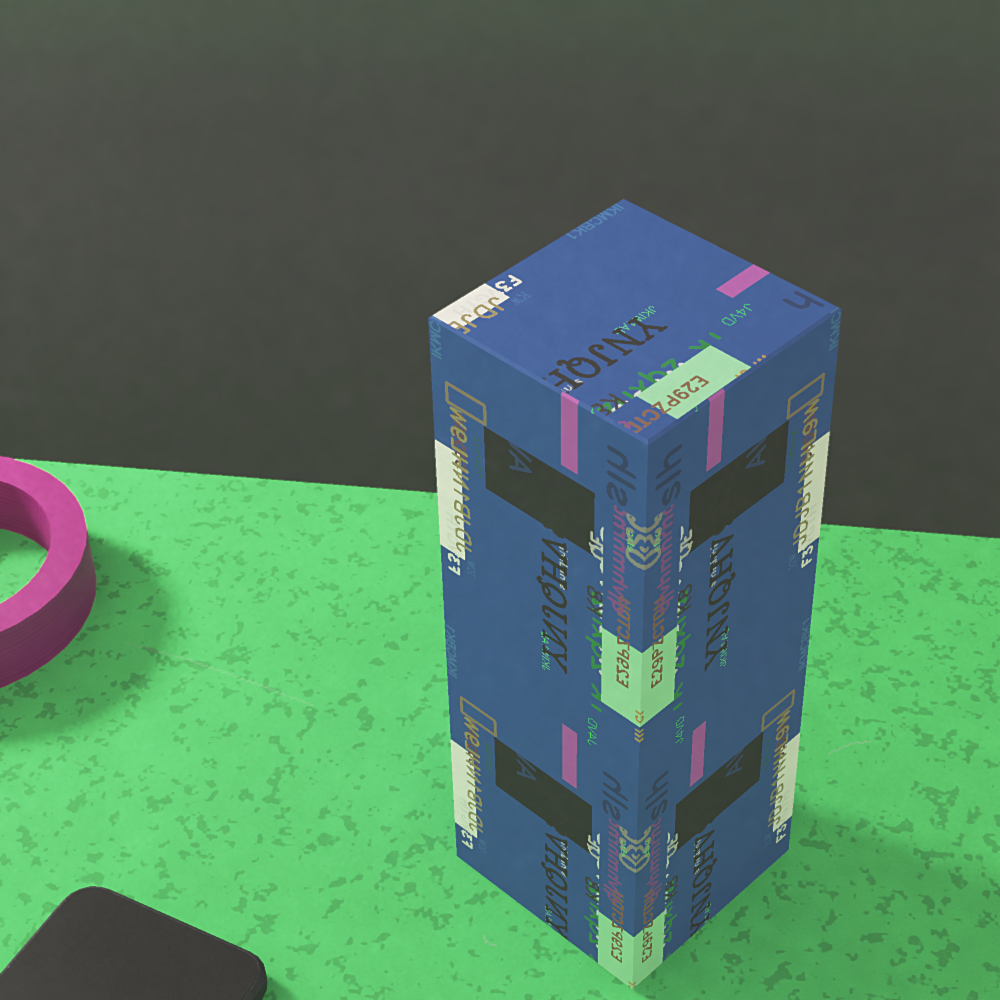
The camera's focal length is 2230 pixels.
Compared with the box at (629, 574), the spot at pixel (352, 974) is farther from the lens by 11 cm.
Compared with the spot at pixel (490, 917), the spot at pixel (847, 389) is farther from the lens by 36 cm.
Compared with the spot at pixel (651, 261), the spot at pixel (216, 947) is farther from the lens by 9 cm.
The distance from the camera to the spot at pixel (531, 826) comes out to 64 cm.
Seen from the camera, the spot at pixel (682, 595) lies at a depth of 55 cm.
Straight-line distance, the box at (629, 574) to the spot at pixel (531, 826): 13 cm.
